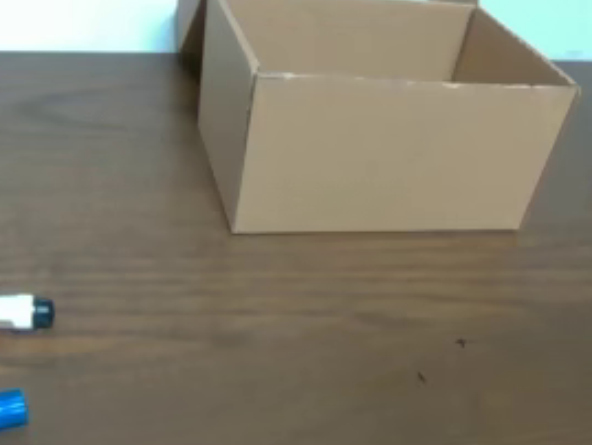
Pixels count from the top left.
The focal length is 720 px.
The point at [342, 437] is less than 700 mm from camera, true? Reply YES or NO. YES
Next, the distance between the point at [194, 267] and the point at [342, 437]. [mm] approx. 130 mm
Checking: how far is the point at [190, 283] from my camera right now, in mm? approx. 375 mm
